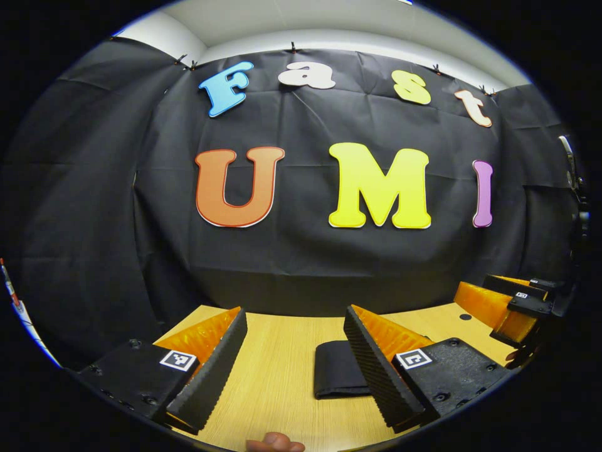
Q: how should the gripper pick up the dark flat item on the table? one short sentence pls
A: Open the jaws around it, close gently on its edges, and lift slowly so it doesn't slip.
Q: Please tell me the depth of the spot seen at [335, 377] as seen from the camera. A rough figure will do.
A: About 309 mm.
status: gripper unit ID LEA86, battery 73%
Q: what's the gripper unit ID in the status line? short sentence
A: The gripper unit ID is LEA86.
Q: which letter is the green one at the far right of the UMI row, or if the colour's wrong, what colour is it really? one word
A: Purple
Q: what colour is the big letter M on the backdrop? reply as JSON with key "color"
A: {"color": "yellow"}
